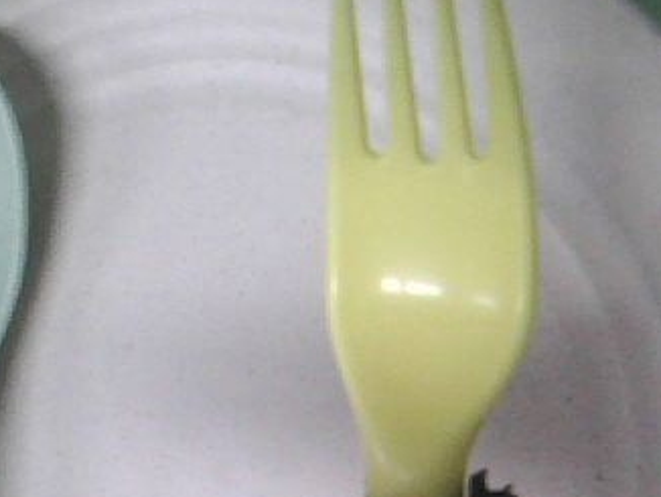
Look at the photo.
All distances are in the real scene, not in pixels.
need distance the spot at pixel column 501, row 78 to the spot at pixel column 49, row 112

About 0.121 meters

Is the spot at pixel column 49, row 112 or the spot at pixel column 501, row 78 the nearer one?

The spot at pixel column 501, row 78

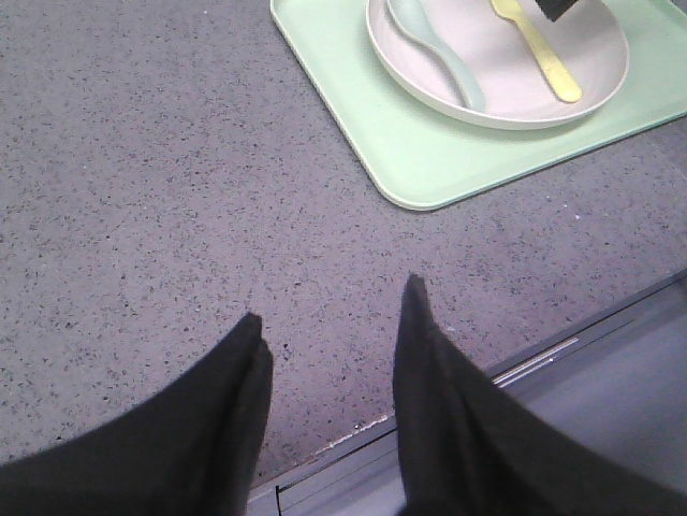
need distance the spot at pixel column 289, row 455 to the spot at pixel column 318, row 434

About 0.019 meters

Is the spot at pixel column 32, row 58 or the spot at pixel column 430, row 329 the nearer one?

The spot at pixel column 430, row 329

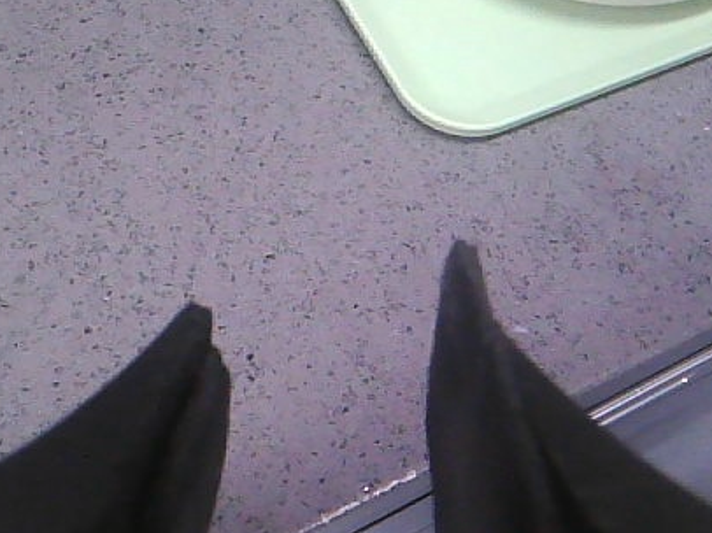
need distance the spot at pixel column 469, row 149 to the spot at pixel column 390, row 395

About 0.116 meters

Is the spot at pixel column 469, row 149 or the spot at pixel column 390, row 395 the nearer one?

The spot at pixel column 390, row 395

